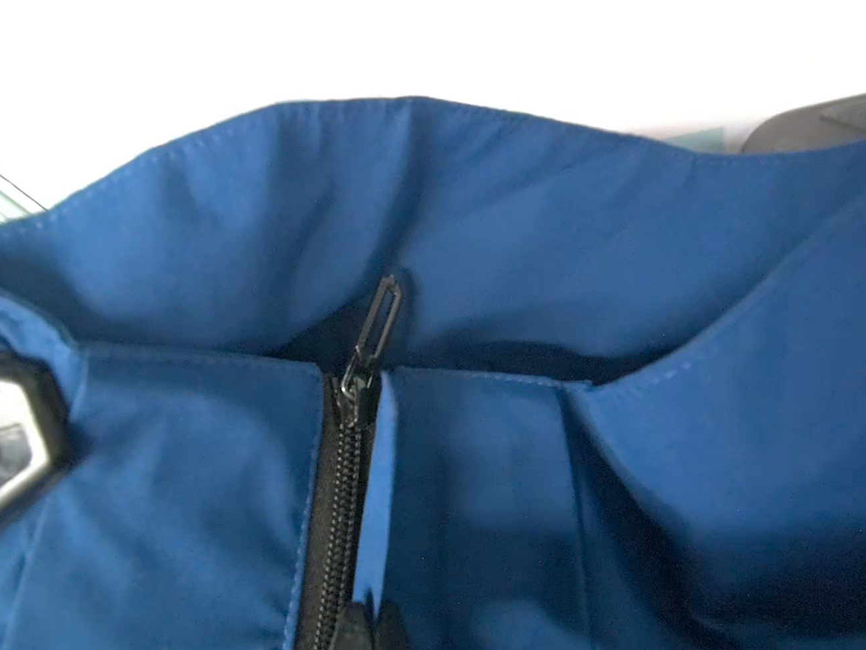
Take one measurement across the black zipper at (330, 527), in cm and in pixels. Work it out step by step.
Real size ~ 1.3 cm
Endpoints: (310, 524), (359, 532)
Size in pixels = sqrt((359 - 310)**2 + (532 - 524)**2) = 50 px
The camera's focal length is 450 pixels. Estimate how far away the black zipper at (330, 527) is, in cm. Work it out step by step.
Distance from the camera = focal length * real size / size in pixels = 450 * 1.3 / 50 = 11.7 cm
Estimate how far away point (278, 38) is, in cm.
23.9
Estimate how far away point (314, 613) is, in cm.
11.0
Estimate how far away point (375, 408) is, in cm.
12.9
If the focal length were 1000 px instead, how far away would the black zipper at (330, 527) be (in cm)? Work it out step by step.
Distance from the camera = focal length * real size / size in pixels = 1000 * 1.3 / 50 = 26.0 cm
